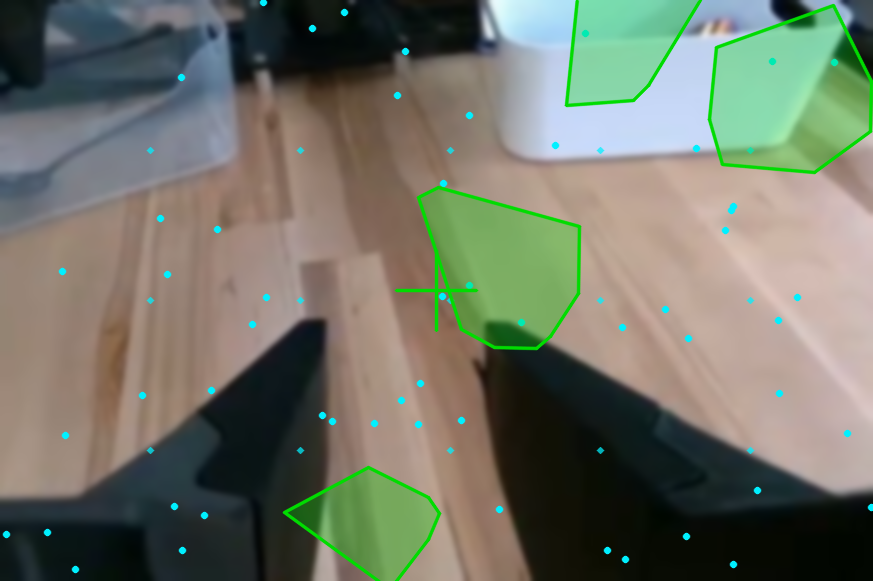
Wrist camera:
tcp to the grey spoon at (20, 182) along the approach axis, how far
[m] Roughly 0.306 metres
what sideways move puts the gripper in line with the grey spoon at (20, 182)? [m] 0.204 metres left
